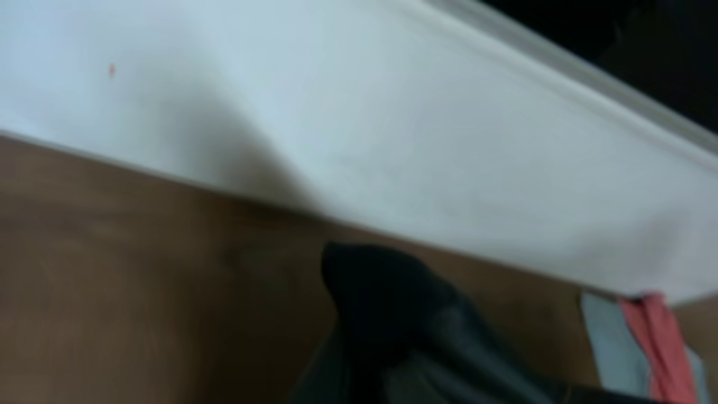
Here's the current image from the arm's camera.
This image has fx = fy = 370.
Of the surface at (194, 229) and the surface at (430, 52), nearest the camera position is the surface at (430, 52).
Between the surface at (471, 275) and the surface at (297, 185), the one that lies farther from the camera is the surface at (471, 275).
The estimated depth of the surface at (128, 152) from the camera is 50.0 cm.
